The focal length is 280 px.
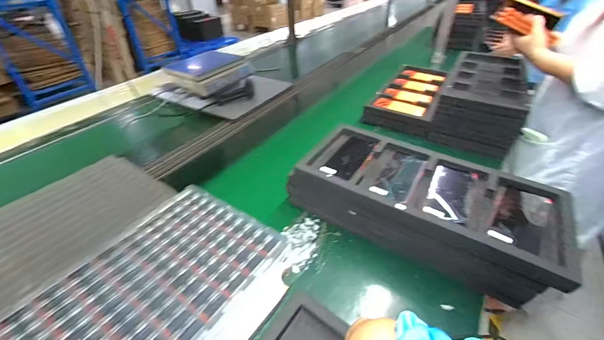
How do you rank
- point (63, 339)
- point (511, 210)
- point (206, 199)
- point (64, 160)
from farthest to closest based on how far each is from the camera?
point (64, 160), point (206, 199), point (511, 210), point (63, 339)

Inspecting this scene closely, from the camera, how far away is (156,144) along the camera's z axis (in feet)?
4.695

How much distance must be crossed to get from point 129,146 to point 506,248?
1500 mm

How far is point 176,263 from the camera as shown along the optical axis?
0.512 metres

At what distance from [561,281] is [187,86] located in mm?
1205

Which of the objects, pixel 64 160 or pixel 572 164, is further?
pixel 64 160

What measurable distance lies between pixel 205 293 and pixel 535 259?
0.517 m

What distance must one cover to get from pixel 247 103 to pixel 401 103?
60.6 centimetres

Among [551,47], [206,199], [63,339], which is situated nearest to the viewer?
[63,339]

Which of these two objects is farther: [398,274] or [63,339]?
[398,274]

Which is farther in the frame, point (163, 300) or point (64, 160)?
point (64, 160)

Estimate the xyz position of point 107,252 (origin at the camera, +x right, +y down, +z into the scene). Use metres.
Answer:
(-0.373, 0.158, 0.533)

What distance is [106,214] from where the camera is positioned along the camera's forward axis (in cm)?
64.4

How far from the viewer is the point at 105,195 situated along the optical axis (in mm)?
673

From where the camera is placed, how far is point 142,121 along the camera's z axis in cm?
136.1

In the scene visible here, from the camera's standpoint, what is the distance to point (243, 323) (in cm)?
43.9

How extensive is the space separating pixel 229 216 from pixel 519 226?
541mm

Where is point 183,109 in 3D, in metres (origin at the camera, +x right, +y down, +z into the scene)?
(-0.469, -0.238, 1.100)

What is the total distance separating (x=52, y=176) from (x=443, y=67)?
1921mm

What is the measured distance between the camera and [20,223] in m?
0.606

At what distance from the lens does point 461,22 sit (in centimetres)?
168.8

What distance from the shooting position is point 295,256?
1.863 ft

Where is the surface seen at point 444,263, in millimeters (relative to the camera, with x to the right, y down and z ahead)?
(255, 168, 498)
